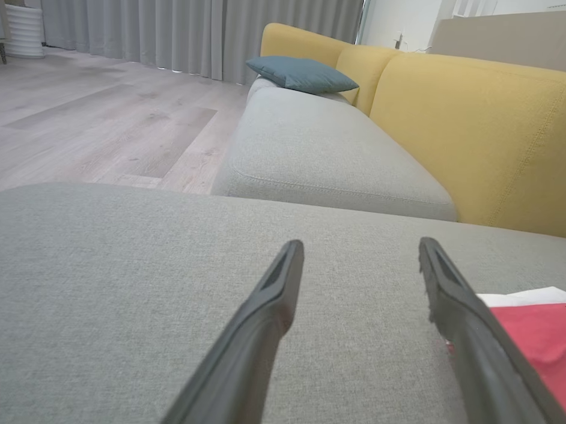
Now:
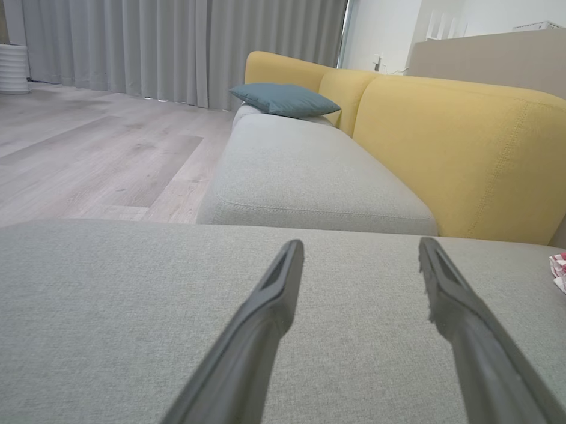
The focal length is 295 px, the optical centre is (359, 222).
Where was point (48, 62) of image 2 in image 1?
[63, 27]
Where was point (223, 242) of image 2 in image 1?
[241, 215]
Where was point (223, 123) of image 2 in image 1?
[237, 97]
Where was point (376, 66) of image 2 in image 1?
[397, 44]
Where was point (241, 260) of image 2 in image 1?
[260, 235]
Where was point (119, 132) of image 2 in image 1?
[132, 101]
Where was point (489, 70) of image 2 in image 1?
[520, 51]
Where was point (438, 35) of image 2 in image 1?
[466, 13]
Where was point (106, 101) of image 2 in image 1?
[120, 69]
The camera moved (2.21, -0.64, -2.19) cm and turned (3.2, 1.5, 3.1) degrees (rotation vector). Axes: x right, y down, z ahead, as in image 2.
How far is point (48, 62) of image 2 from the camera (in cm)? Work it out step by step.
Same point in image 1: (63, 27)
Lens distortion: too large to triangulate
Estimated depth ~ 266.9 cm
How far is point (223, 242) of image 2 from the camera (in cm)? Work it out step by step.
Same point in image 1: (241, 215)
Lens distortion: small
With the camera's turn undone = (241, 215) rotated by (-3.2, -1.5, -3.1) degrees = (232, 238)
Disparity in x = 232 - 223 = 9 px, too small to triangulate
Estimated depth ~ 38.8 cm
